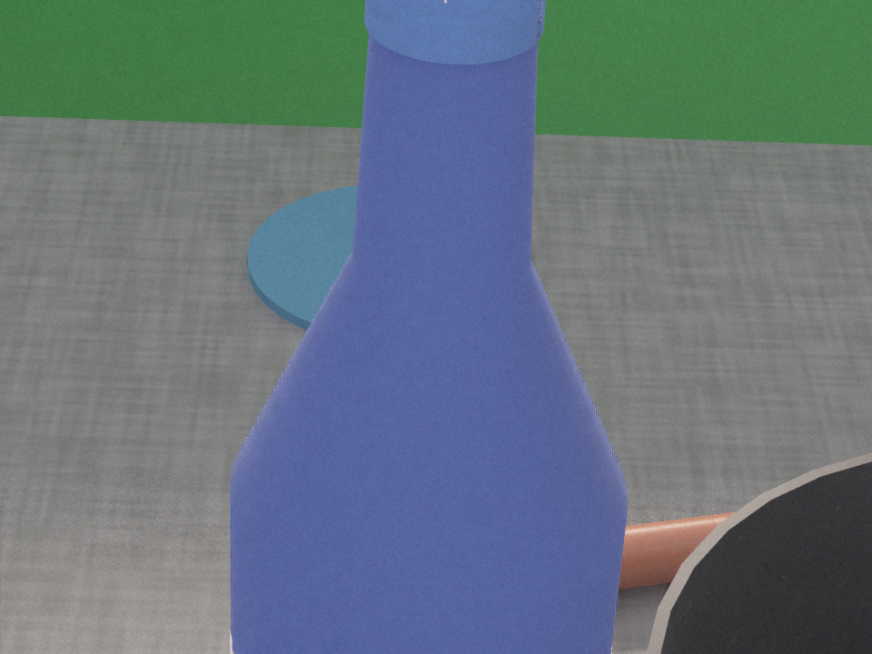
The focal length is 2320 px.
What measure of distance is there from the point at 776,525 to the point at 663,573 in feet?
0.448

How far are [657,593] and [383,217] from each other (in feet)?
1.095

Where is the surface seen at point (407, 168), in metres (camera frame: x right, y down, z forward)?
(-0.005, -0.027, 0.389)

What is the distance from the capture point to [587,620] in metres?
0.432

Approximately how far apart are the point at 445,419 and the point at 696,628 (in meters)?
0.169

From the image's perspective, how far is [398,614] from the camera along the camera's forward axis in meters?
0.412

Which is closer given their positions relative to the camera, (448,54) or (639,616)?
(448,54)

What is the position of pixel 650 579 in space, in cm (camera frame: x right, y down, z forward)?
(6.5, 7.6, 70.0)

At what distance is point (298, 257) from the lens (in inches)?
33.35

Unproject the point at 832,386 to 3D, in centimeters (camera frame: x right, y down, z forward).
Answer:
(13.7, 2.1, 80.1)

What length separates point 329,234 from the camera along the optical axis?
86.1cm

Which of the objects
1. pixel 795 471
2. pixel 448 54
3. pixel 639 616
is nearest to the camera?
pixel 448 54

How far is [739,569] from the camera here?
0.563 metres

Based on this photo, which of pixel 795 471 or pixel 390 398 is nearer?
pixel 390 398

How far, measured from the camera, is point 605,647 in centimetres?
44.8

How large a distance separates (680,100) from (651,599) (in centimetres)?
54.8

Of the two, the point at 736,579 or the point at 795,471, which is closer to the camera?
the point at 736,579

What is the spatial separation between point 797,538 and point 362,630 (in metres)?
0.189

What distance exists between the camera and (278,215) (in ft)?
2.856

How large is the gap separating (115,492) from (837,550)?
252 mm

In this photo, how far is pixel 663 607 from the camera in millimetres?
525

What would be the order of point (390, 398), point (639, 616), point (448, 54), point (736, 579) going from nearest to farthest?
point (448, 54) → point (390, 398) → point (736, 579) → point (639, 616)

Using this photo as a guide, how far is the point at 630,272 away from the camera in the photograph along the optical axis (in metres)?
0.856
